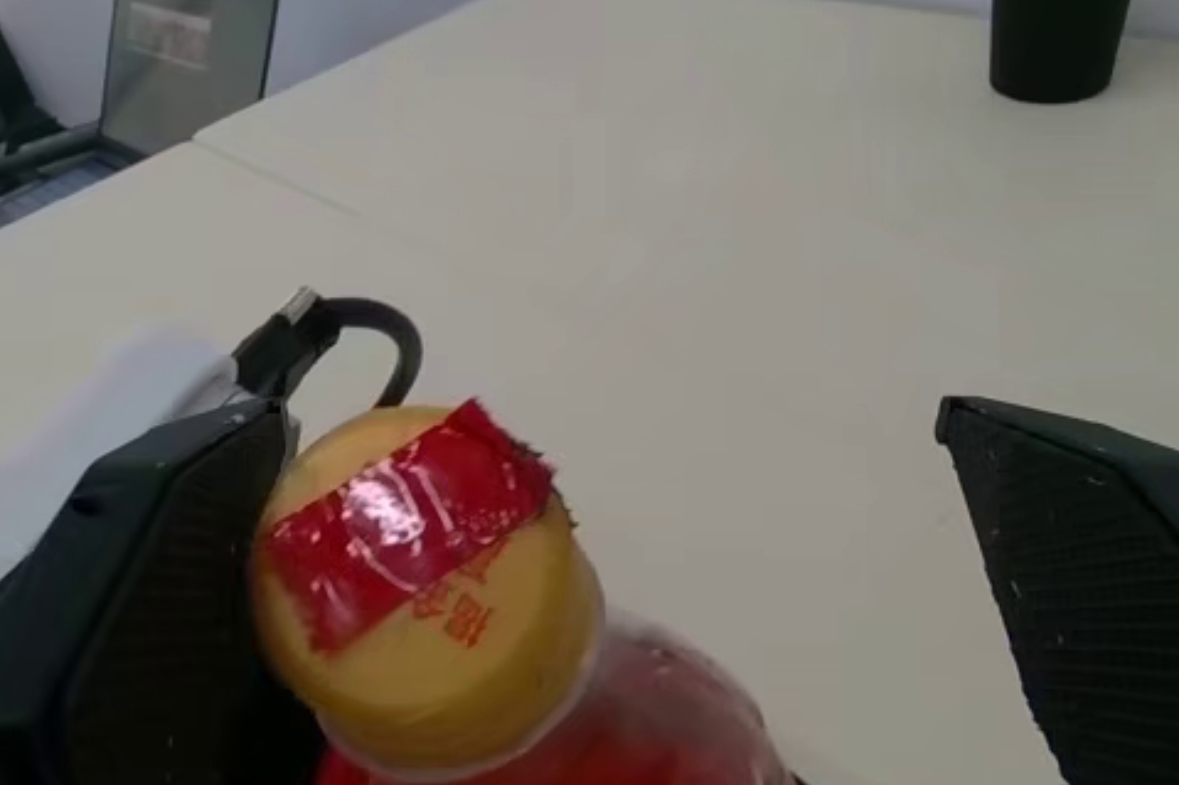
Estimate the actual length of the red label. Answer in m. Return JSON. Answer: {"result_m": 0.024}
how far away is the cap from the camera in this shot
Answer in m. Return JSON. Answer: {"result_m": 0.080}
I'd like the distance from the camera to the red label. Answer in m. Return JSON. Answer: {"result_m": 0.084}
Say the depth of the bottle. Answer in m. Return JSON. Answer: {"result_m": 0.090}
